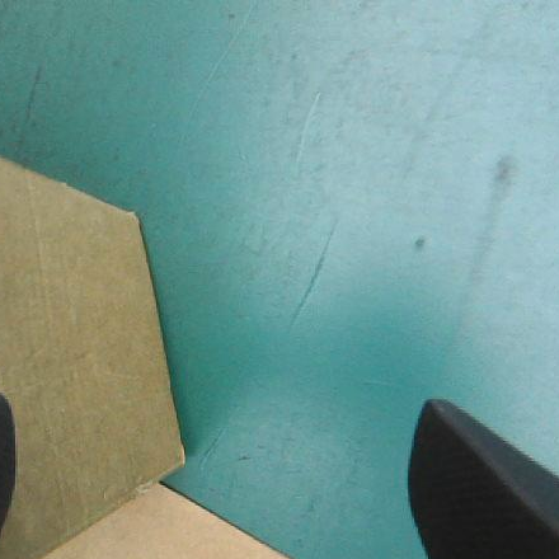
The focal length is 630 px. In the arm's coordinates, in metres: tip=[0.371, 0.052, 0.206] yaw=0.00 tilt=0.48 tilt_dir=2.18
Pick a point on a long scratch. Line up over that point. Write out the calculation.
Long scratch: pixel (323, 257)
Where the gripper would land: (301, 370)
Offset right in the image ≈ 0.007 m
Offset up in the image ≈ 0.044 m
Image right, in the arm's axes = (cos(yaw), sin(yaw)) = (cos(0.00), sin(0.00)) = (1.000, 0.000)
Image up, in the arm's axes = (-sin(yaw), cos(yaw)) = (0.000, 1.000)
Move = offset right × image right + offset up × image up = 0.007 × (1.000, 0.000) + 0.044 × (0.000, 1.000) = (0.007, 0.044) m
Target = tip + move = (0.371, 0.052) + (0.007, 0.044) = (0.378, 0.096) m
Length of the move = √(0.007² + 0.044²) = 0.045 m
Lined up already (within 0.02 m)? 0.045 ≥ 0.02, so no
